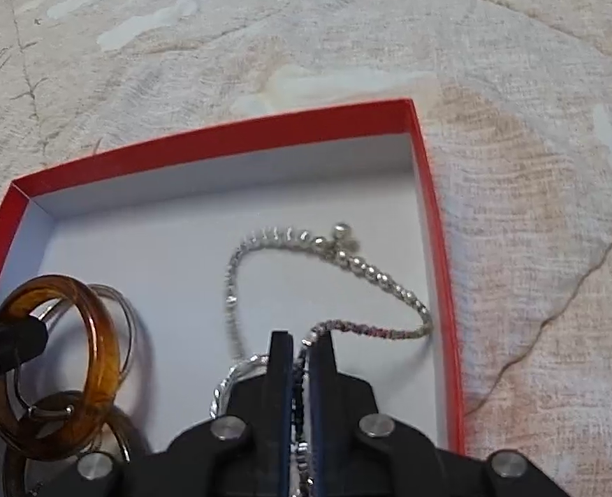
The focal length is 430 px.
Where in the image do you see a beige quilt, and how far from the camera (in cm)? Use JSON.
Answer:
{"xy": [584, 179], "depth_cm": 14.6}

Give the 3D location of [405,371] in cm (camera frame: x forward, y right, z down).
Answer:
(13.6, 3.3, 4.1)

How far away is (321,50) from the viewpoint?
0.791ft

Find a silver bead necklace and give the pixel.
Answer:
(297, 241)

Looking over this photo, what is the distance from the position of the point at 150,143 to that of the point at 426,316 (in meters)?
0.130

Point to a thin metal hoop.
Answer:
(130, 319)

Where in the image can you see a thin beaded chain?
(374, 330)

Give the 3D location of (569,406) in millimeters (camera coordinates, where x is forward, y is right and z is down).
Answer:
(109, 82, 50)

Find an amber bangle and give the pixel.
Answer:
[98,347]

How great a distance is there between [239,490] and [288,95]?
0.196 metres

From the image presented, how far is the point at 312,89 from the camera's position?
21.6cm

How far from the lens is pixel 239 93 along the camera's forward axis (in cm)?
23.8

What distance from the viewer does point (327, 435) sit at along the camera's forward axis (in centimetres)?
8.0

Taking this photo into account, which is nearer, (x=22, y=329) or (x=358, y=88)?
(x=22, y=329)

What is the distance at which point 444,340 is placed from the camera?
11.3cm

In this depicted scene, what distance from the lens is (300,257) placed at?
0.548ft

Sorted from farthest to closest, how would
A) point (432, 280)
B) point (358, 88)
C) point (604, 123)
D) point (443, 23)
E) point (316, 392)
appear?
point (443, 23)
point (358, 88)
point (604, 123)
point (432, 280)
point (316, 392)

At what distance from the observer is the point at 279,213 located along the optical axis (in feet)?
0.586

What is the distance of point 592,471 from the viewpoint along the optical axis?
95 millimetres

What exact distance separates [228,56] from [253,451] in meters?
0.263

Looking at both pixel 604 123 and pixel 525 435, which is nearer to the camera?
pixel 525 435

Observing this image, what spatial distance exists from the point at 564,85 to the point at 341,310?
15.7 cm
